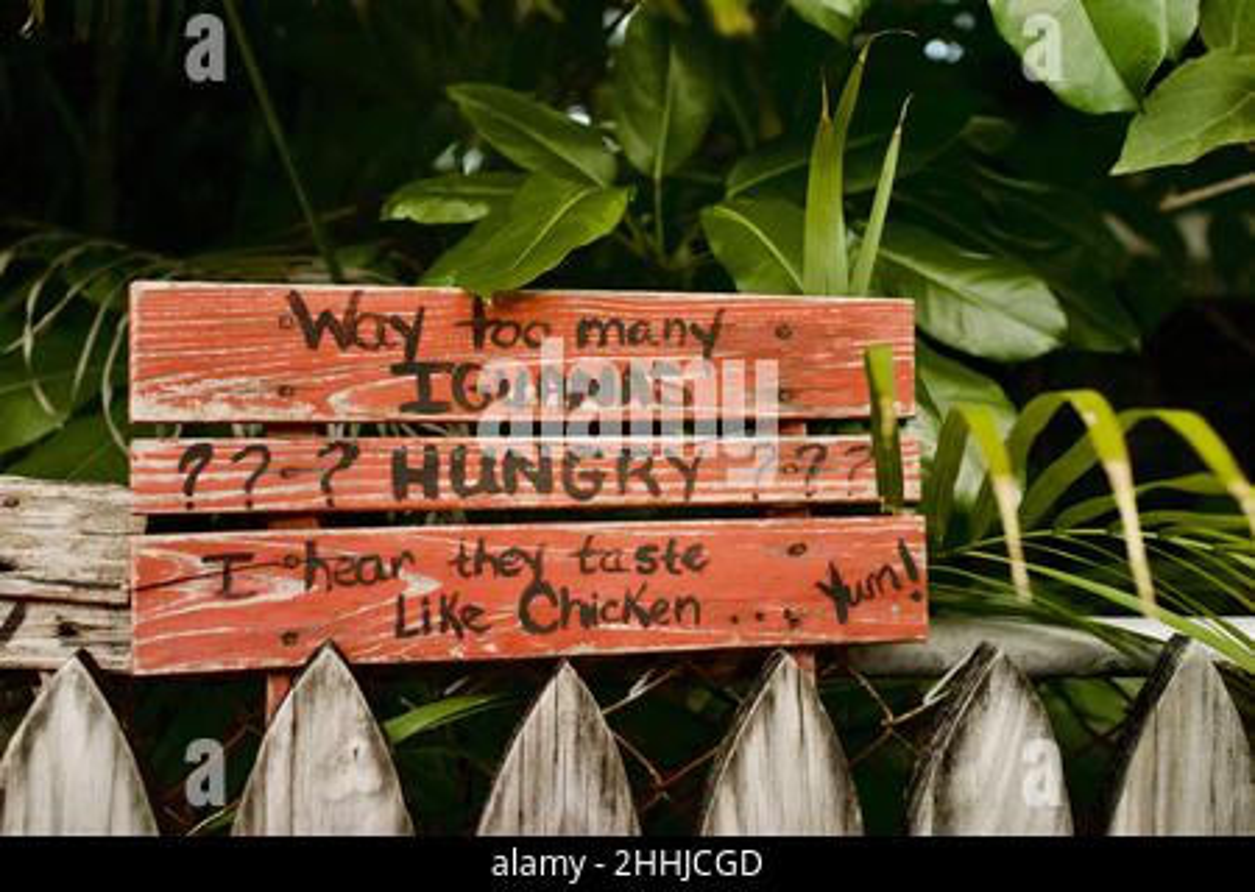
distant one of the fence picket at (x=324, y=765), the spot at (x=1217, y=26): the spot at (x=1217, y=26)
the weathered wood plank at (x=520, y=589) distance to camera: 113.1 cm
the wooden sign at (x=511, y=452) z distance from camera: 113.9 cm
the spot at (x=645, y=650) observed depth: 114.5 cm
the spot at (x=101, y=533) camera range: 114.8 cm
the spot at (x=567, y=586) camera range: 113.7 cm
